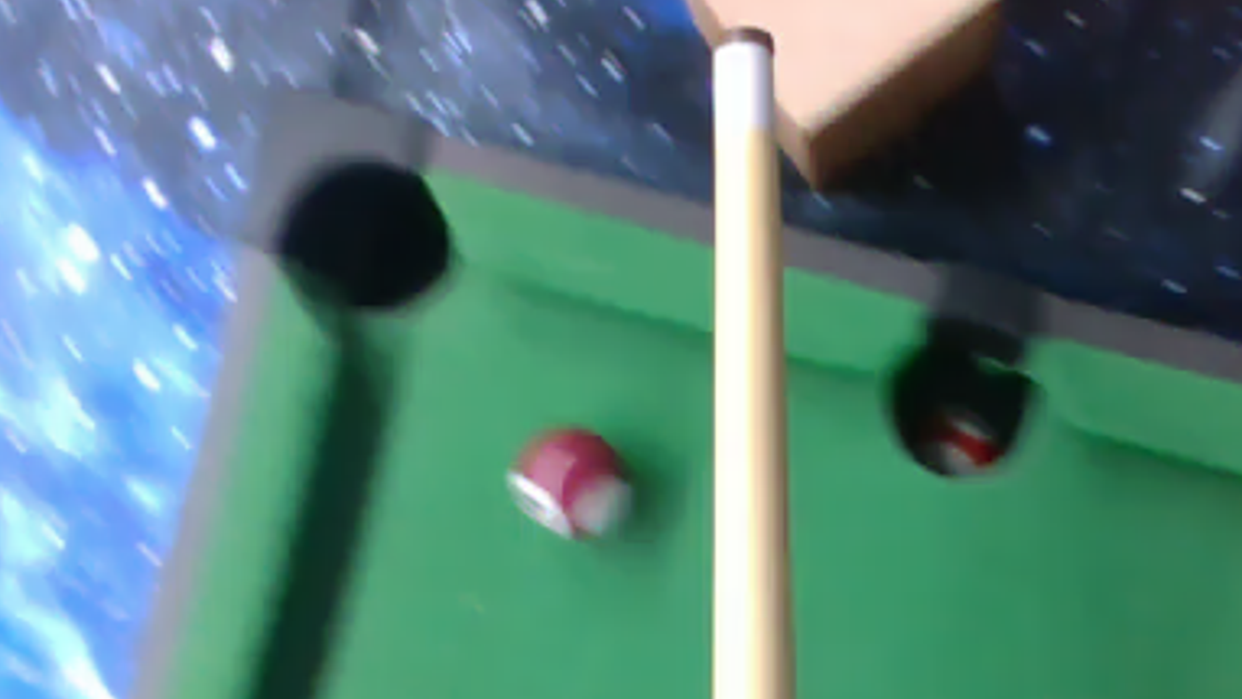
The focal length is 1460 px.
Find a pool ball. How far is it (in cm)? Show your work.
Position in the image: (570, 495)
Edges: (531, 443), (614, 526)
Span in pixels = √((614 − 531)² + (526 − 443)²) = 117 px
Actual span ≈ 2.6 cm
Distance from the camera = focal length × actual span / span in pixels = 1460 × 2.6 / 117 = 32.4 cm
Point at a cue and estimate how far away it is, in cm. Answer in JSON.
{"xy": [752, 534], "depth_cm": 18.3}
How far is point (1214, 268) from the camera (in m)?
0.387
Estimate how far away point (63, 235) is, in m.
0.413
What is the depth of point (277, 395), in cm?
33.7
